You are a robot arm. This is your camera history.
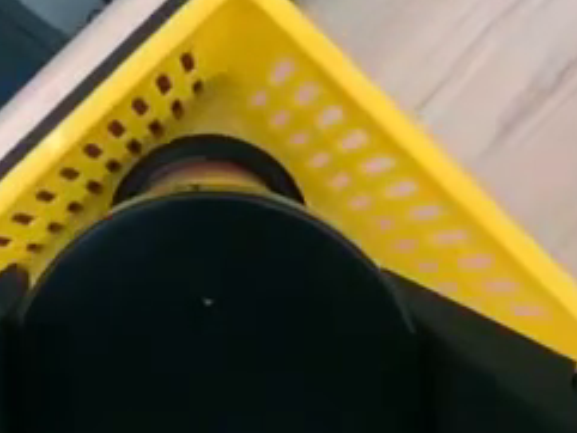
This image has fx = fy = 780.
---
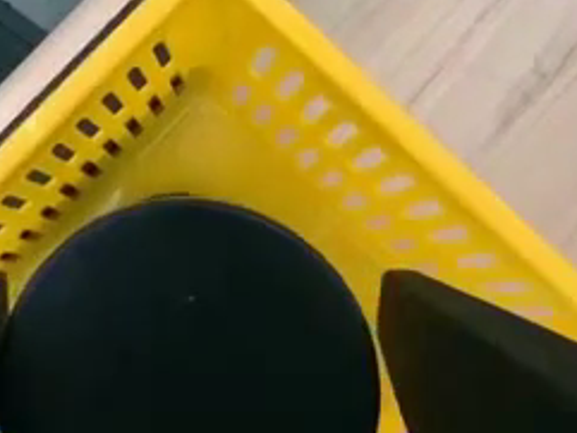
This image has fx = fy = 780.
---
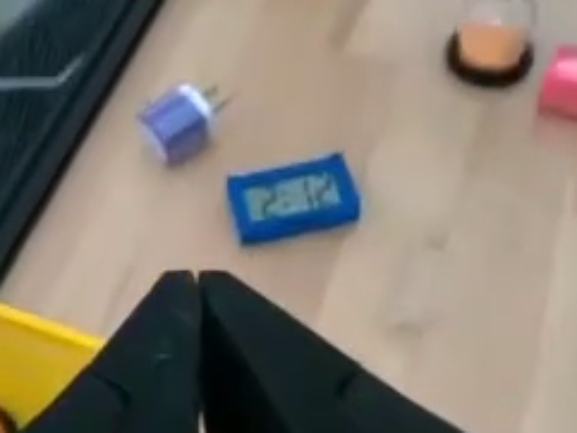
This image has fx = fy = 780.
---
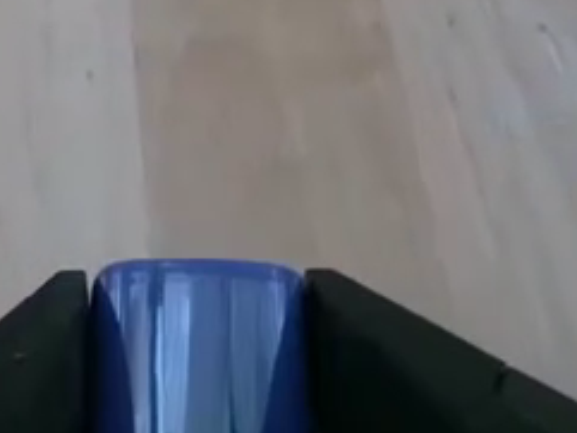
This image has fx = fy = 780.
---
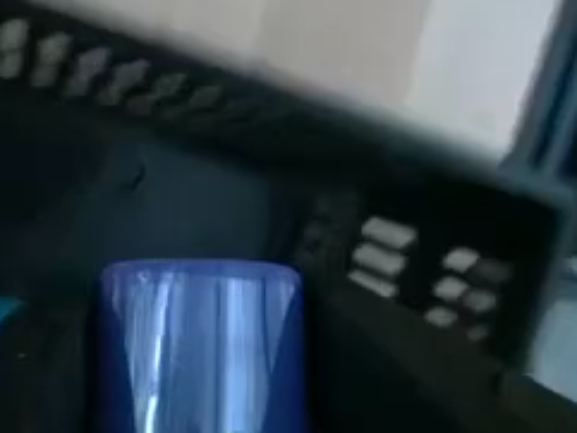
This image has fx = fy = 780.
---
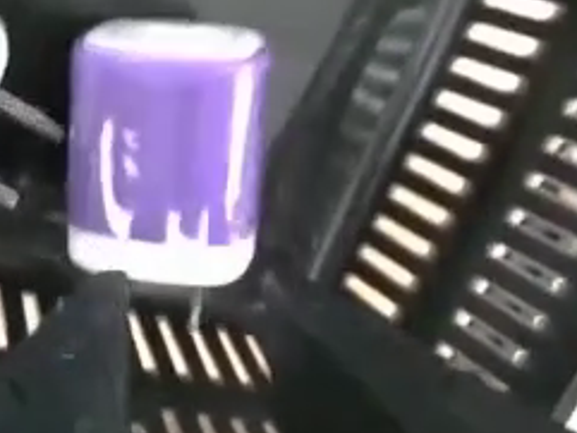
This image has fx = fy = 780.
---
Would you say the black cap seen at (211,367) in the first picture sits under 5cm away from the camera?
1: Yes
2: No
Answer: 2
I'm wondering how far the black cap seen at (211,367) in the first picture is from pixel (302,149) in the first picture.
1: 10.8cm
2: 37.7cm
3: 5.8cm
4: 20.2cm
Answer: 1
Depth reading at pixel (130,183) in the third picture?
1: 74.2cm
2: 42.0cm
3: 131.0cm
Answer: 2
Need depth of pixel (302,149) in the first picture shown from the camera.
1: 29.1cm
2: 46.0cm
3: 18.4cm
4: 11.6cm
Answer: 3
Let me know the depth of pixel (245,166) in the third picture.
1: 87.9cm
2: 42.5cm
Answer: 2
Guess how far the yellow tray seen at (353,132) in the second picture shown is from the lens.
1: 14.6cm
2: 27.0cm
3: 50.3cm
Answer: 1
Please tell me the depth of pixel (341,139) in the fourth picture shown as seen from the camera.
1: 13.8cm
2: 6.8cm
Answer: 1
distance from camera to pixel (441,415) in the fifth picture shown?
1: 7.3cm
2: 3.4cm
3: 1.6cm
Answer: 1
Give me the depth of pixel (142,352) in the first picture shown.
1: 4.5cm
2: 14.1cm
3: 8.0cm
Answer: 3
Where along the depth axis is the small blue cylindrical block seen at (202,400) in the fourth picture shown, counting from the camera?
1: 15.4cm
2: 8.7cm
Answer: 2
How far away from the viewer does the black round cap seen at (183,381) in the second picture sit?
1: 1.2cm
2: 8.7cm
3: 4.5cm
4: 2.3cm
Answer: 2
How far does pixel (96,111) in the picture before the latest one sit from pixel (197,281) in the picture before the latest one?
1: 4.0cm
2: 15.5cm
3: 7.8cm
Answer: 3
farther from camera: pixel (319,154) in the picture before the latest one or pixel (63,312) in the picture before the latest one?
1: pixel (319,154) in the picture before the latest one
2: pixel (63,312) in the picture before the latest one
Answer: 1
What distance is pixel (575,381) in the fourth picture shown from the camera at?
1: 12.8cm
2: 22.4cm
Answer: 1
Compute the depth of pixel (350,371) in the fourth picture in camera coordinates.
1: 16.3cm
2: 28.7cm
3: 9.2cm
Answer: 3
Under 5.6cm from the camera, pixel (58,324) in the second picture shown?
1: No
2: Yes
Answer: 1
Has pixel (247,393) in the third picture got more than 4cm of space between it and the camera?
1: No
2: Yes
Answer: 2
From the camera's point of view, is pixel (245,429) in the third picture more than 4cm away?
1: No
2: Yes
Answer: 2
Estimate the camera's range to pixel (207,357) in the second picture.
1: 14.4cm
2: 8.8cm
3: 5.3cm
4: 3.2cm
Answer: 2
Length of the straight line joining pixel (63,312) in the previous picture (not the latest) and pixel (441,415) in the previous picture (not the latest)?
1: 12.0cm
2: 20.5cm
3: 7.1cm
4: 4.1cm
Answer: 4
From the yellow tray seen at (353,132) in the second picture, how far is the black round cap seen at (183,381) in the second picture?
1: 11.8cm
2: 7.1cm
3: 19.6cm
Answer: 2
